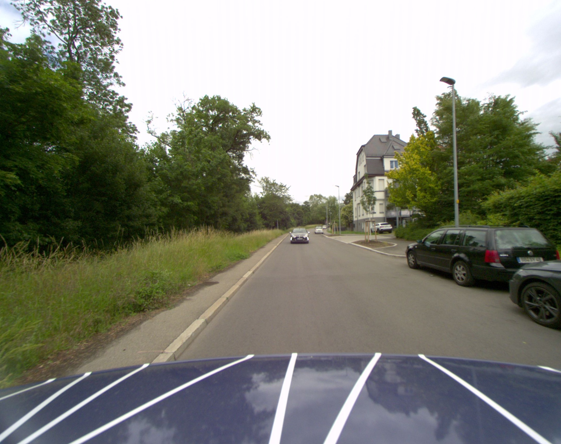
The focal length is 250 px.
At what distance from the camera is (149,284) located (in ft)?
17.1

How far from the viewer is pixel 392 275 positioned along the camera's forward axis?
7.61m

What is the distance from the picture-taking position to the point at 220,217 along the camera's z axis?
28322 mm

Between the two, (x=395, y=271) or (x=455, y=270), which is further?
(x=395, y=271)

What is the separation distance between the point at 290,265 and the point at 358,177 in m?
40.6

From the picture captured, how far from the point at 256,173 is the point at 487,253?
92.2 ft

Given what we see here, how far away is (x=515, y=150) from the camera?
14.9 meters

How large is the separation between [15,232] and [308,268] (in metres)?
10.2

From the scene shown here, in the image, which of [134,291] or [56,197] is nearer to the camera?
[134,291]

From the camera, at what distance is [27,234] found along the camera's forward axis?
9.45 m

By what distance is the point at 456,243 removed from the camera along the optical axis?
253 inches

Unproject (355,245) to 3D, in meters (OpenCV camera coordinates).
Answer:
(5.84, 1.80, 18.46)

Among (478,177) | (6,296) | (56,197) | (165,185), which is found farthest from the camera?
(165,185)

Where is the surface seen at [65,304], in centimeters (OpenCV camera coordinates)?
(-322, 124, 390)

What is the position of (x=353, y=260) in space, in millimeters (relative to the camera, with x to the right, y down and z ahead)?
(3392, 1781, 11018)

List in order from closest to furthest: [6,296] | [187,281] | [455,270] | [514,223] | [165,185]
[6,296] → [455,270] → [187,281] → [514,223] → [165,185]

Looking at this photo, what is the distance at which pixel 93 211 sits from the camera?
13444 mm

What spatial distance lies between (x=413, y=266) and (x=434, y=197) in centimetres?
1286

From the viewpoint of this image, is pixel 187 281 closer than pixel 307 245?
Yes

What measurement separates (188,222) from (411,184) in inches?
747

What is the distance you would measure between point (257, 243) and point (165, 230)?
736cm

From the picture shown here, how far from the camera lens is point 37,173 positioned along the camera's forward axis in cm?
817

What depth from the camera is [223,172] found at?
2178 cm
